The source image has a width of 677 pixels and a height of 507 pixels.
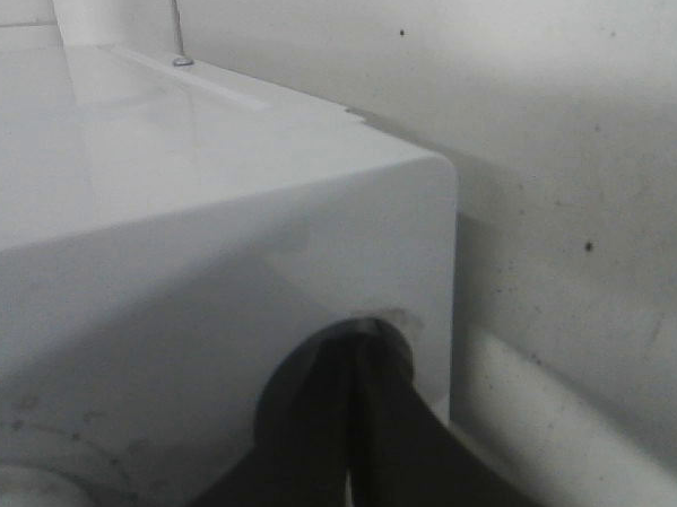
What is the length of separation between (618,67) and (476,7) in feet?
0.115

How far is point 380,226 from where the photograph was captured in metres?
0.098

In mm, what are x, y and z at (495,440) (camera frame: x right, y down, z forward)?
(39, 46, 142)

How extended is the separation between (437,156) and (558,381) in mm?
55

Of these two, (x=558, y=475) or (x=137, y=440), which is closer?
(x=137, y=440)

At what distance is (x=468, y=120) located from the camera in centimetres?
12.3

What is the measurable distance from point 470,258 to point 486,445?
50 mm

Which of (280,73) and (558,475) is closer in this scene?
(558,475)

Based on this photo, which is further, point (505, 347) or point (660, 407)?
point (505, 347)

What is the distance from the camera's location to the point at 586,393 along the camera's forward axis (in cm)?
11.2

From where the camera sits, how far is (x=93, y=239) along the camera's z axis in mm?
75

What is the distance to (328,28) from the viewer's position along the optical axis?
165 millimetres

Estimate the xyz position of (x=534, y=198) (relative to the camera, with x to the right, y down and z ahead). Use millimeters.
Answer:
(39, -11, 112)

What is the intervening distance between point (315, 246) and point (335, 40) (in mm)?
93

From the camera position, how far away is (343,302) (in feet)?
0.326

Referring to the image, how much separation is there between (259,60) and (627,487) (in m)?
0.180

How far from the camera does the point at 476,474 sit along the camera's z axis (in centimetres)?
7.1

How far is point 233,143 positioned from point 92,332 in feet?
0.154

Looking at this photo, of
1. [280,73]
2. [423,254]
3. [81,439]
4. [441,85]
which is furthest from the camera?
[280,73]

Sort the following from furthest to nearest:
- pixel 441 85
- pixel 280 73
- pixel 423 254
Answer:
pixel 280 73, pixel 441 85, pixel 423 254

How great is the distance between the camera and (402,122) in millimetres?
144

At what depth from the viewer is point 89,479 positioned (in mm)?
86

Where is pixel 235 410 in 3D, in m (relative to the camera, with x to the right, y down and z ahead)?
(-0.017, 0.026, 0.096)
